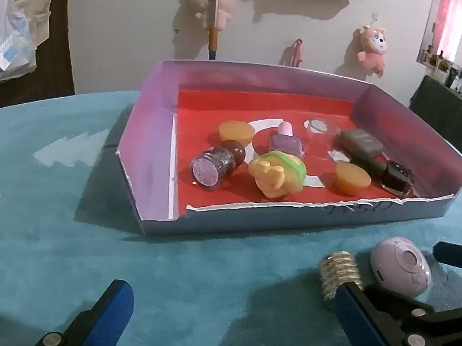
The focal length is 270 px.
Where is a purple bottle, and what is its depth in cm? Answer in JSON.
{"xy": [283, 142], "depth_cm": 25.6}
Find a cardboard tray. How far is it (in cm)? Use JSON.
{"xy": [435, 185], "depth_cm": 24.8}
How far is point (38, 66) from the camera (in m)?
0.735
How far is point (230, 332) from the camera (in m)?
0.141
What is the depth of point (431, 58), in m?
0.996
